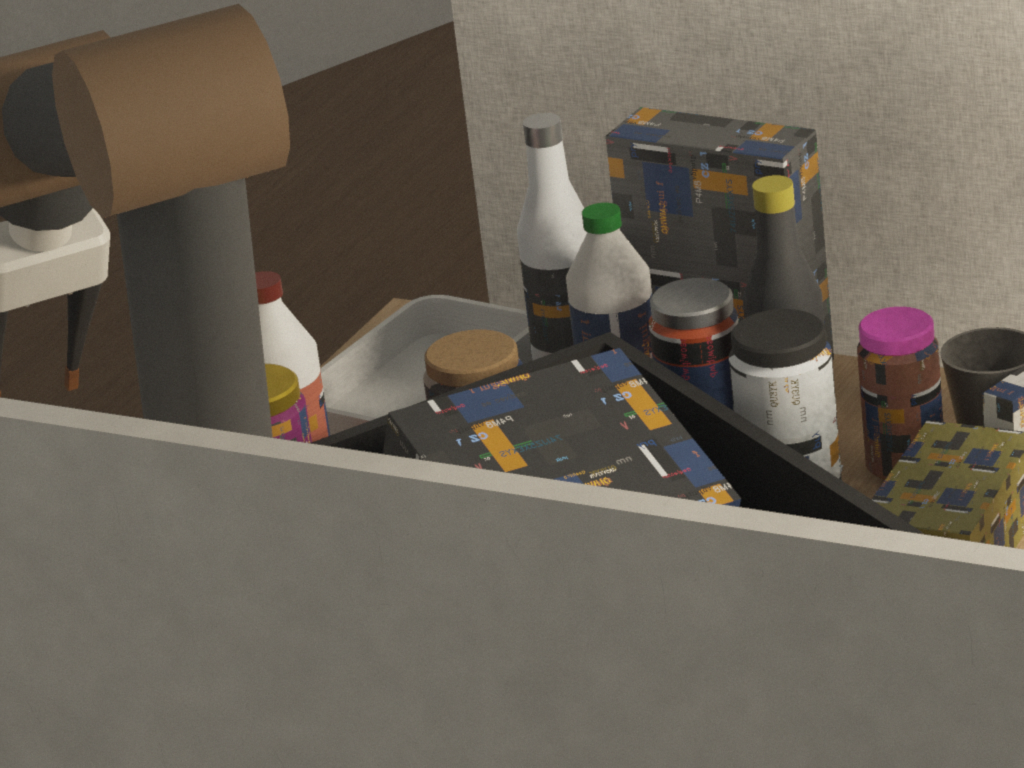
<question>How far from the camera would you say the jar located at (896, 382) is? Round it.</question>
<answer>2.7 meters</answer>
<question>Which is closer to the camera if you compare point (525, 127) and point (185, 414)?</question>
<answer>Point (185, 414)</answer>
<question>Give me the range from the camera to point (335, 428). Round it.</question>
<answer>2.9 meters</answer>
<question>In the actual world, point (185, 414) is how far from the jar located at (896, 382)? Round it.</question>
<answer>0.7 meters</answer>
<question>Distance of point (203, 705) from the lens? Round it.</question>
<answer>2.2 meters</answer>
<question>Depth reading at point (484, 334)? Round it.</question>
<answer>2.8 meters</answer>
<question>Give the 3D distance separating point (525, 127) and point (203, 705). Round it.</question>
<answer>0.8 meters</answer>
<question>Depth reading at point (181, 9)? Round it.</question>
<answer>5.6 meters</answer>
